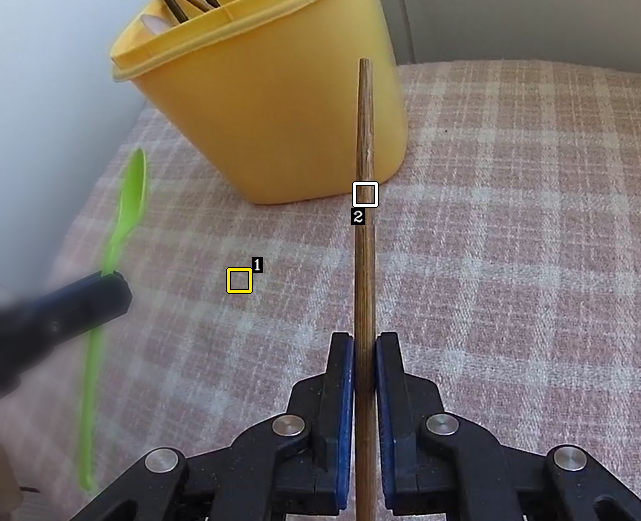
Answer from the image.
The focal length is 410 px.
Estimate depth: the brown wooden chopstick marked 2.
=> 0.132 m
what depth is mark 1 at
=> 0.251 m
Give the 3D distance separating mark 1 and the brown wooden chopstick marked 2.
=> 0.139 m
